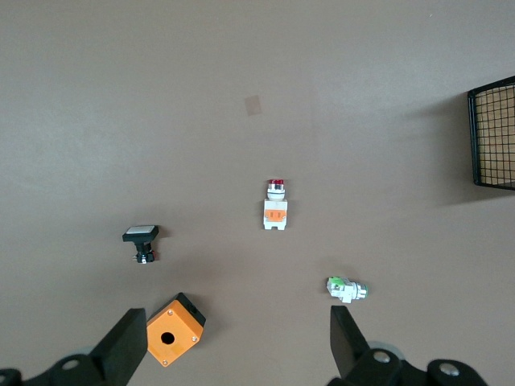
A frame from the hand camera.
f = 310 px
- jaw tip to the orange box at (175, 327) distance (mm): 384
